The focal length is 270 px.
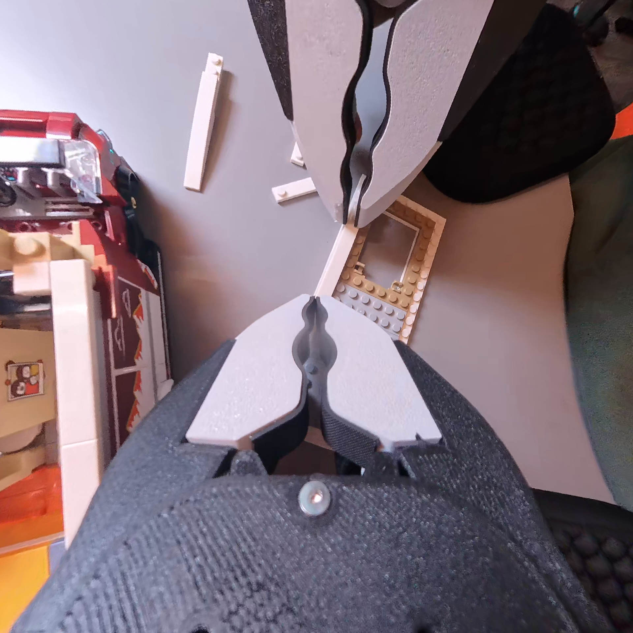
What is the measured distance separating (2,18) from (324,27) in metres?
0.177

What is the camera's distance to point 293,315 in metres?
0.109

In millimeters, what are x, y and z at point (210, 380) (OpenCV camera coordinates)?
(-31, 19, 79)

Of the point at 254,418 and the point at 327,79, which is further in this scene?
the point at 327,79

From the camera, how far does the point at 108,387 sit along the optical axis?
0.255 feet

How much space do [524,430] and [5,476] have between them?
0.261 m

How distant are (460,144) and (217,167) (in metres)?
0.152

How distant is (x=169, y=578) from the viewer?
0.041m

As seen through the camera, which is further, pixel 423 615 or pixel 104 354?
pixel 104 354

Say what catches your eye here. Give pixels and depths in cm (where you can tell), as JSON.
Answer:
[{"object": "black mesh seat", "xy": [530, 120]}, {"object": "dark red brick model", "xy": [113, 219], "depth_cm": 10.6}, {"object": "light grey studded plate", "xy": [376, 311], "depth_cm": 16.2}, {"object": "long white strip", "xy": [334, 260], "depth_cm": 15.7}]

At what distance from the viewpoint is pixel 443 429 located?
0.219 ft

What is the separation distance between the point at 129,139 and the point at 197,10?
3.71 inches

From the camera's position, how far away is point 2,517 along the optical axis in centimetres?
9.3

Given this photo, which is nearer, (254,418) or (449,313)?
(254,418)

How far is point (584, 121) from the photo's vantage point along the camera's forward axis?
194 mm

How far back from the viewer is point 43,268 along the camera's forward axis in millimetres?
71

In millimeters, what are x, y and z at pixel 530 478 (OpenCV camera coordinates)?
(142, 107, 176)

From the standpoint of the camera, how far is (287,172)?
161 millimetres
